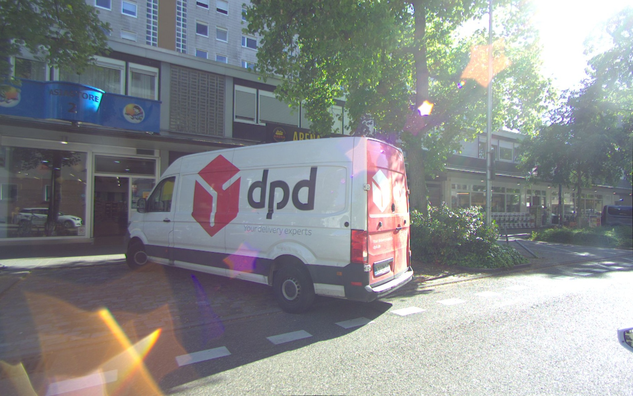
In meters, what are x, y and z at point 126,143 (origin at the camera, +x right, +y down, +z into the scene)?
(-7.16, -2.02, 12.06)

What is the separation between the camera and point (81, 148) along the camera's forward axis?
11.4 metres

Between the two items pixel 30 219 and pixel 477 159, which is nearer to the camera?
pixel 30 219

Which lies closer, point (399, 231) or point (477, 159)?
point (399, 231)

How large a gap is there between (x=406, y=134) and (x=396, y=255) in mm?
6307

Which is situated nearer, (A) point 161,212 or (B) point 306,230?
(B) point 306,230

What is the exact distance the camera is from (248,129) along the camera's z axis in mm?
14534

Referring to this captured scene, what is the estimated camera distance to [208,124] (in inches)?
538

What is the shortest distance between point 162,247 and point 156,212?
746mm

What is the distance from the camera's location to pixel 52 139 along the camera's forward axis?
36.1ft

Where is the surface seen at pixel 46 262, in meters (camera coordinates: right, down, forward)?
(-6.37, 1.39, 7.60)

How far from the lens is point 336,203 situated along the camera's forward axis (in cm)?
444

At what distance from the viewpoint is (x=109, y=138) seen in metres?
11.7

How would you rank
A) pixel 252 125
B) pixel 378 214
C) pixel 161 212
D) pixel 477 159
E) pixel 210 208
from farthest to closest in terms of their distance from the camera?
1. pixel 477 159
2. pixel 252 125
3. pixel 161 212
4. pixel 210 208
5. pixel 378 214

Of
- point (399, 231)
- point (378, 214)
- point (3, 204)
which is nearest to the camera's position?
point (378, 214)

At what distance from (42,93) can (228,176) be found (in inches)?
297

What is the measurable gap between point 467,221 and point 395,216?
4.97 meters

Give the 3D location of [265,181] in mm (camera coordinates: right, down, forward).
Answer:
(-857, -299, 5188)

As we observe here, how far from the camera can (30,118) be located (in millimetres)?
9055

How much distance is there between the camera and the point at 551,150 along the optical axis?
16.4 metres

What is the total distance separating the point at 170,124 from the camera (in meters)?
12.9

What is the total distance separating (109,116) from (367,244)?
9524 mm

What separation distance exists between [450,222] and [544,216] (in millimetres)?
23993
